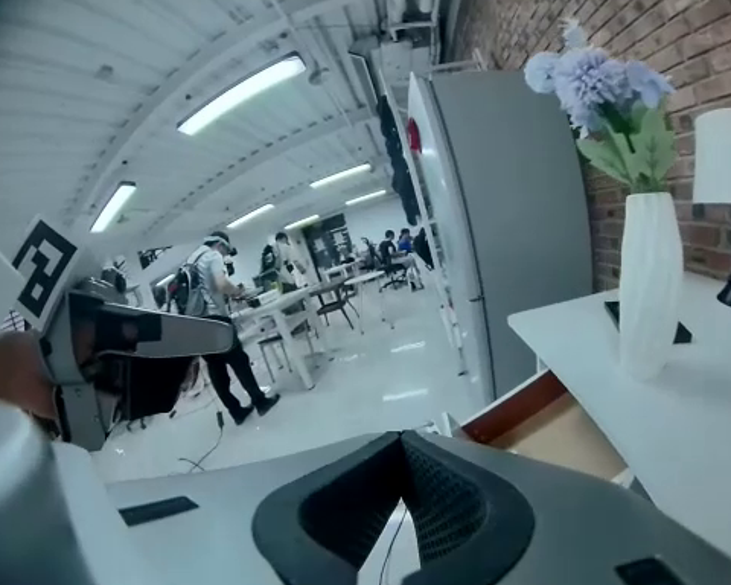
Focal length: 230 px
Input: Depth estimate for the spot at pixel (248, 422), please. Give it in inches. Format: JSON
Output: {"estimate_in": 63.2}
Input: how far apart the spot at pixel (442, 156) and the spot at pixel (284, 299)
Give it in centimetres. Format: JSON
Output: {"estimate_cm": 158.7}
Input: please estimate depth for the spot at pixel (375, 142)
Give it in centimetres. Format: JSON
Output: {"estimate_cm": 354.8}
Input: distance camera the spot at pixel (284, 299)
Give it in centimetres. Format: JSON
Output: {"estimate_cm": 188.4}
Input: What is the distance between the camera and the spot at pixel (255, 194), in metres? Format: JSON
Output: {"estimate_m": 3.950}
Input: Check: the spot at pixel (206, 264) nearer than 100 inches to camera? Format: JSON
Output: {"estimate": true}
